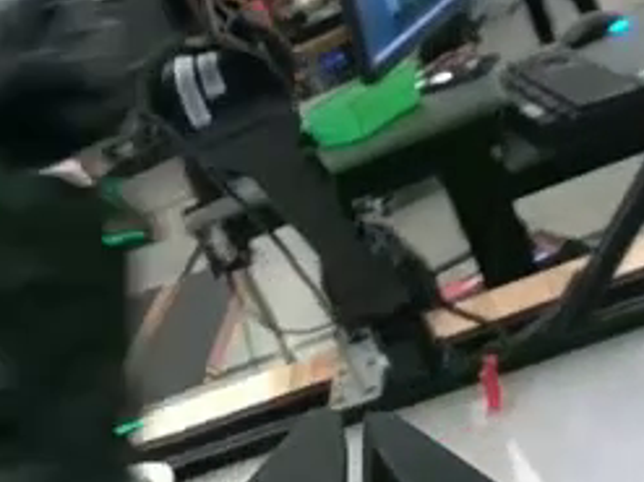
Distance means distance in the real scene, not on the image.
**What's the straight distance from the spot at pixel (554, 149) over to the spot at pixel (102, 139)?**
I'd say 85.6 centimeters.

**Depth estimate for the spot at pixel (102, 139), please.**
Depth: 27.8 centimeters.

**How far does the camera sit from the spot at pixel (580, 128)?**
Estimated at 103.9 centimeters.

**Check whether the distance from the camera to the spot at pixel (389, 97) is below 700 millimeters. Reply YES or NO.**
NO

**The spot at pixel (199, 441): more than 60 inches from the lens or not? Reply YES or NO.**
NO

